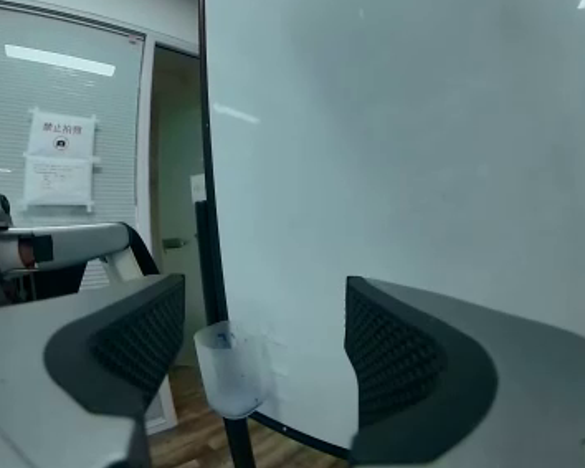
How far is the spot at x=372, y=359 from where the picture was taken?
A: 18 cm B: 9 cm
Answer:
B
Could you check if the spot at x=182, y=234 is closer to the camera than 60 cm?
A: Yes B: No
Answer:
B
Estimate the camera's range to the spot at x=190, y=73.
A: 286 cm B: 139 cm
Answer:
B
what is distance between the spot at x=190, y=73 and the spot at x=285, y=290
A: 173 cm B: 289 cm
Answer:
A
